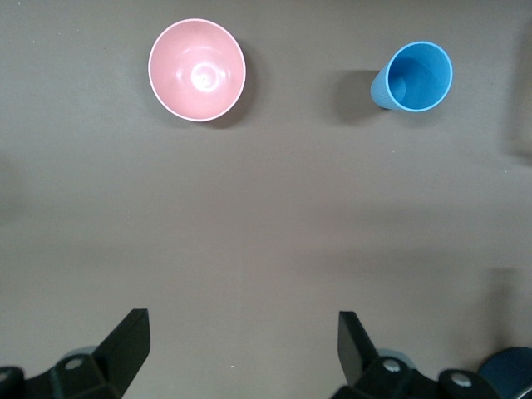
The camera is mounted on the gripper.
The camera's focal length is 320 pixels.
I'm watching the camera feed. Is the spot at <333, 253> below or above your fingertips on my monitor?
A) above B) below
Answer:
A)
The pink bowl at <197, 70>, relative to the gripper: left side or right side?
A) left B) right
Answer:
A)
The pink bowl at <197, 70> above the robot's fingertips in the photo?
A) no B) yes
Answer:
B)
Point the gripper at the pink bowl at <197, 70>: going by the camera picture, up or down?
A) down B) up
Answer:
B)
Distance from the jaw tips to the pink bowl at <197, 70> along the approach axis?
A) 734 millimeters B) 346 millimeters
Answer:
B)
